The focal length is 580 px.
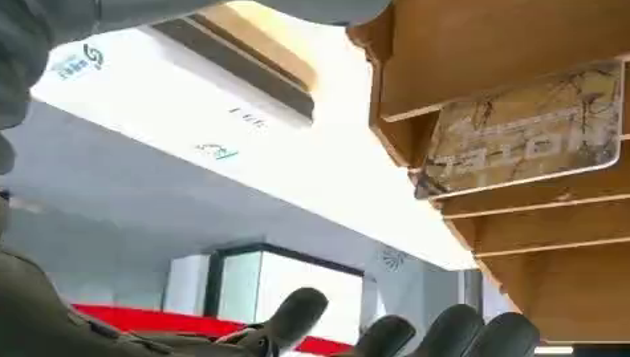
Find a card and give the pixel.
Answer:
[525, 130]

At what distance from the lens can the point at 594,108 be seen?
5.49 inches

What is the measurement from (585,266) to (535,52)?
0.124 meters

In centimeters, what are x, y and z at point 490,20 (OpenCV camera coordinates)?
(5.6, -5.0, 18.1)

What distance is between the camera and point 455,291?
1.638 meters

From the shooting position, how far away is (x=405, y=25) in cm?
20.6

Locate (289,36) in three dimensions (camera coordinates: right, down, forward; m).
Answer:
(-0.011, -0.070, 0.299)

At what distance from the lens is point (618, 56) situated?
0.476ft

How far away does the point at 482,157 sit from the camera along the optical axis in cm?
15.3

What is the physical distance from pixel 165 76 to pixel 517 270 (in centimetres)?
18.8

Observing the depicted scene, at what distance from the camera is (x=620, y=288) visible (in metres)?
0.230

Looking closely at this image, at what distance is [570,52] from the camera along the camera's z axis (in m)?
0.155

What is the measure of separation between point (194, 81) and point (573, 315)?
0.207 metres

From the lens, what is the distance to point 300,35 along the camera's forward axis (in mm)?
296
